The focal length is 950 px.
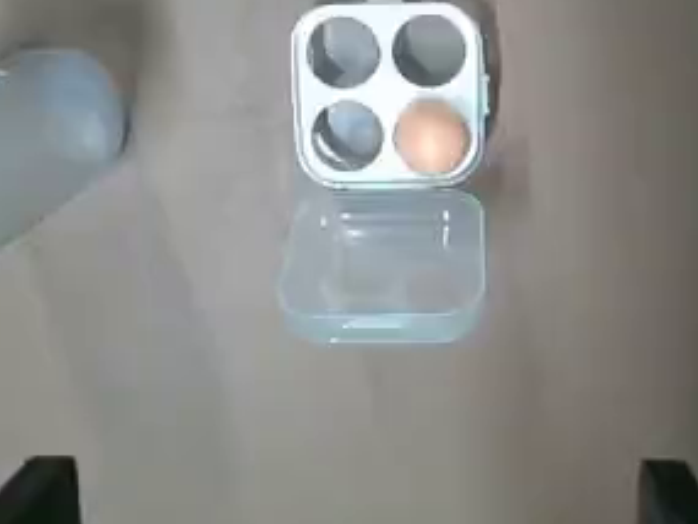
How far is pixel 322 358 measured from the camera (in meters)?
0.607

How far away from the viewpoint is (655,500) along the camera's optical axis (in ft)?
0.426

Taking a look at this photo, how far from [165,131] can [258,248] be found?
90 millimetres

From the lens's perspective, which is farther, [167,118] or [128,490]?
[128,490]

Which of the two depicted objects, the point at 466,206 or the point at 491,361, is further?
the point at 491,361

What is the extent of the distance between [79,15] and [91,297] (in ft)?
0.572

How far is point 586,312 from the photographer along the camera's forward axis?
0.577m

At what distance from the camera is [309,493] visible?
0.639 m

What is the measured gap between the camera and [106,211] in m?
0.589

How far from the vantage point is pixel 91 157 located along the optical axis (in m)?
0.531

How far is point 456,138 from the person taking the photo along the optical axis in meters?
0.510

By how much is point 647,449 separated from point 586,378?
6.3cm

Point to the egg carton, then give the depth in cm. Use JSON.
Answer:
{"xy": [385, 91], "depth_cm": 51.9}

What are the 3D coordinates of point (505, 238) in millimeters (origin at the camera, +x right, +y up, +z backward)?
(94, 15, -567)

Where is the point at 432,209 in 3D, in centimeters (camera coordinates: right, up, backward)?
(4.8, 3.1, -54.0)

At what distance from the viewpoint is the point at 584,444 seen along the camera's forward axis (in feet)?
1.990

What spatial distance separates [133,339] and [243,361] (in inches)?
2.78

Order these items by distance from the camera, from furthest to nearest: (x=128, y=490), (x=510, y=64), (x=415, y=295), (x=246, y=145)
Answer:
1. (x=128, y=490)
2. (x=246, y=145)
3. (x=510, y=64)
4. (x=415, y=295)
